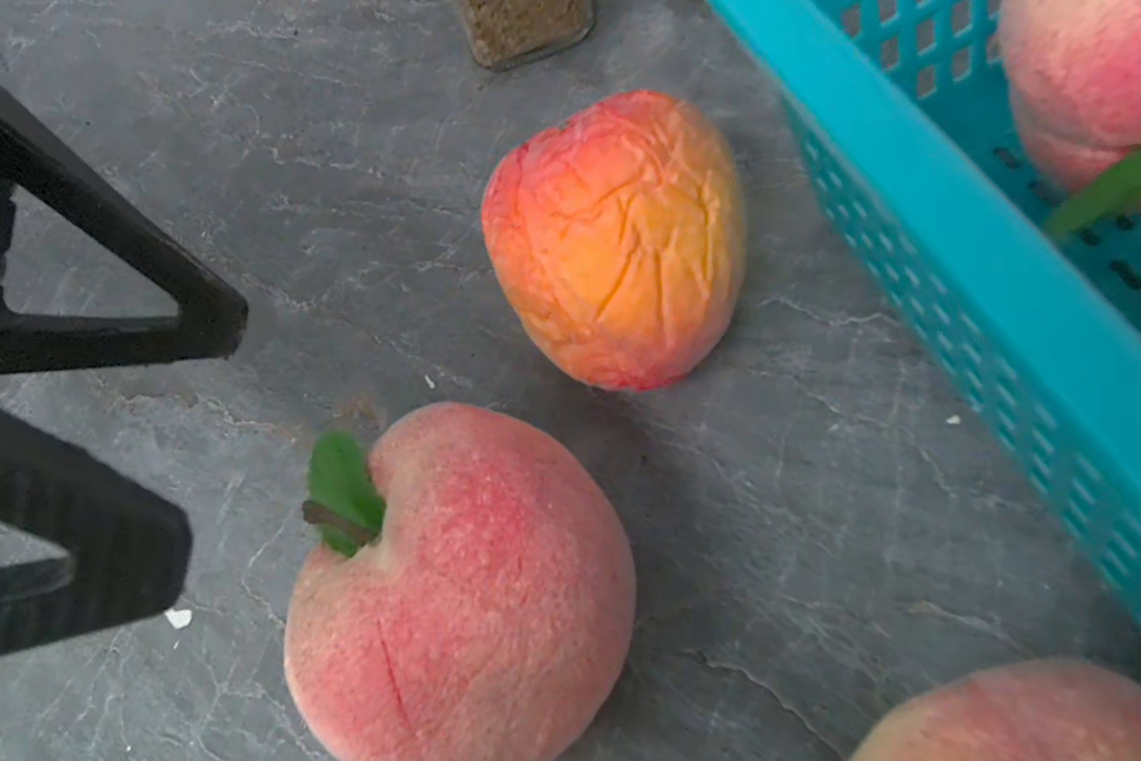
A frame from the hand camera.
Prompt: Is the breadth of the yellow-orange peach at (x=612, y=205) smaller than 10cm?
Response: yes

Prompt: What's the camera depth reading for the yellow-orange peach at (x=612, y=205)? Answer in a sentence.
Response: Relative to the camera, the yellow-orange peach at (x=612, y=205) sits at a depth of 18.7cm.

